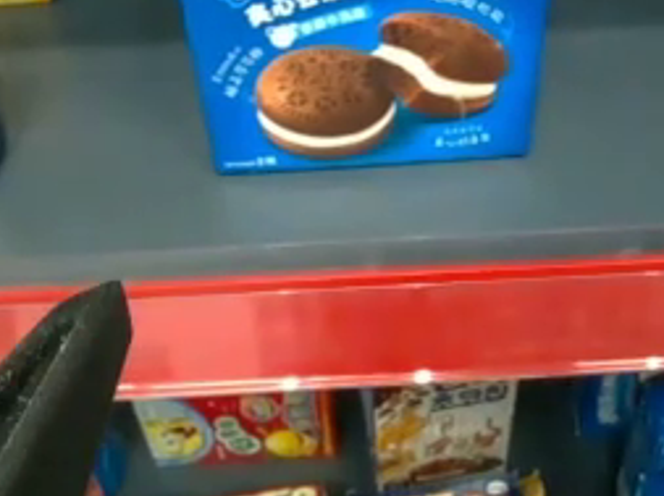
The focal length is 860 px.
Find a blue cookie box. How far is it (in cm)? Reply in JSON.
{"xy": [360, 19], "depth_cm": 24.0}
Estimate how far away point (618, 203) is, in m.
0.267
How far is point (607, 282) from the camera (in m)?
0.257
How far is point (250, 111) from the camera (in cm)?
26.0
